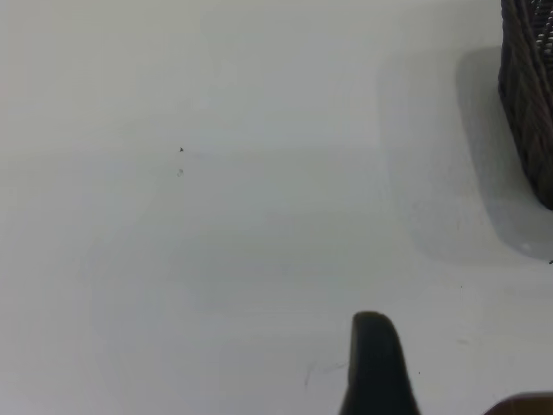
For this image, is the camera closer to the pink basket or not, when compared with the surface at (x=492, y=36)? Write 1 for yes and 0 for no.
Can't see any pink basket.
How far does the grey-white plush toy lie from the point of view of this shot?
Can't see any grey-white plush toy.
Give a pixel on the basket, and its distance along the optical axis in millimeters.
(x=544, y=99), 401 millimeters
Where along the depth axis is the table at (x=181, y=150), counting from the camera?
504 millimeters.
